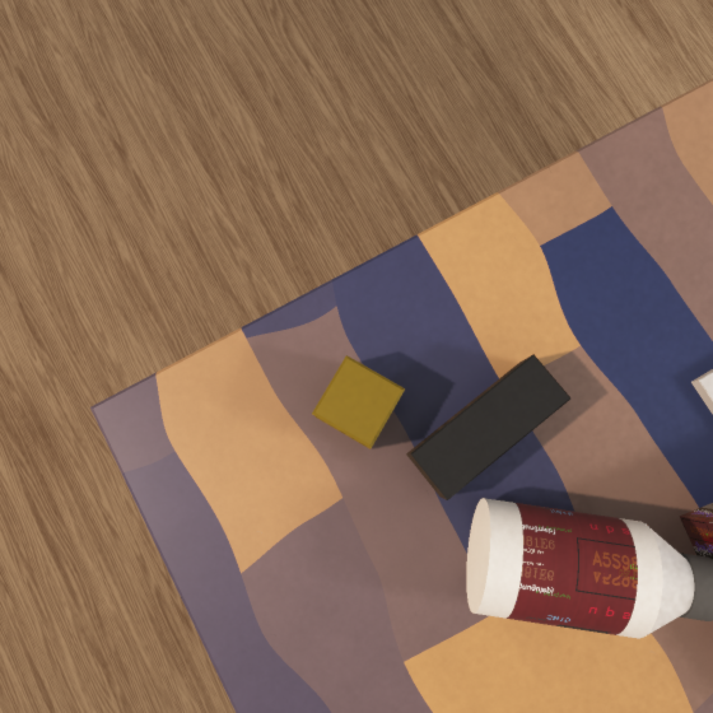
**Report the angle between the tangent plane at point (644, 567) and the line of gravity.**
72°

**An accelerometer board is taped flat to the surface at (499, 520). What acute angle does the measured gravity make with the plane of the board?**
45°

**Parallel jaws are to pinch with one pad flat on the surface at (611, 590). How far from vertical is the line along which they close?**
7°

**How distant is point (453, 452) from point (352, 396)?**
6 cm

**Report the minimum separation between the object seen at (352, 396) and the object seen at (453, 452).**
2 cm

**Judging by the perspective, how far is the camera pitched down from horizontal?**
81°

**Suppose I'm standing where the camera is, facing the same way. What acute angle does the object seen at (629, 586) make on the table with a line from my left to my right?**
8°

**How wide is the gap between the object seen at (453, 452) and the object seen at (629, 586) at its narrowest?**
1 cm

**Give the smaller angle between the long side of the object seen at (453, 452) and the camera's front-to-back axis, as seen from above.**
53°

